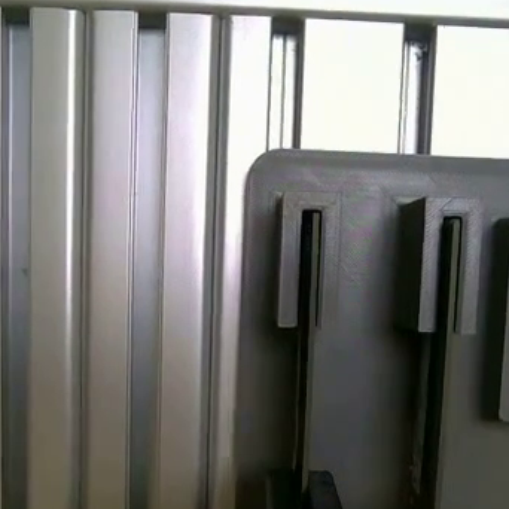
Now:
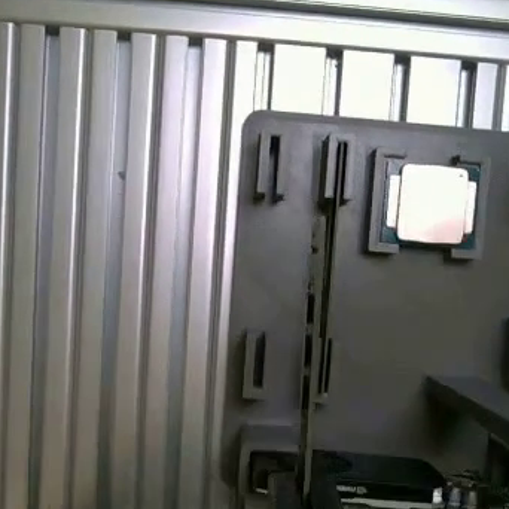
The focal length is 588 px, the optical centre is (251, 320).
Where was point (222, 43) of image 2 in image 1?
[204, 21]
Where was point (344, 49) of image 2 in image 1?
[440, 24]
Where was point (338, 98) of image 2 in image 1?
[426, 113]
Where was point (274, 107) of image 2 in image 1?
[307, 138]
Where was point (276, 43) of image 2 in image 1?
[306, 18]
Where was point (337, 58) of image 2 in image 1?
[424, 42]
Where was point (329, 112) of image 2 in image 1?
[410, 141]
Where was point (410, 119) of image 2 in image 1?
out of view
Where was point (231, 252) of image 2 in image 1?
[232, 412]
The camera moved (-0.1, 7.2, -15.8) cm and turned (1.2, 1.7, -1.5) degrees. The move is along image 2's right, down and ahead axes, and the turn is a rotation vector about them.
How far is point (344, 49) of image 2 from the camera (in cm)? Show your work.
In image 1: (440, 24)
Lens distortion: small
Corrected for the turn = (440, 24) rotated by (-1.2, -1.7, 1.5) degrees = (426, 47)
Parallax in x = 426 - 344 = 82 px
Pixels from centre = 426 - 251 = 175 px
Depth = (focal length × move right - pixels from centre × move ahead) / parallax = (588 × (-0.1) - 175 × (-15.8)) / 82 = (-58.8 - (-2765)) / 82 = 2706.2 / 82 = 33.0 cm
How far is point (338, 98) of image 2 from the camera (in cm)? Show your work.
In image 1: (426, 113)
Lens distortion: small
Corrected for the turn = (426, 113) rotated by (-1.2, -1.7, 1.5) degrees = (411, 133)
Parallax in x = 411 - 338 = 73 px
Pixels from centre = 411 - 251 = 160 px
Depth = (focal length × move right - pixels from centre × move ahead) / parallax = (588 × (-0.1) - 160 × (-15.8)) / 73 = (-58.8 - (-2528)) / 73 = 2469.2 / 73 = 33.8 cm
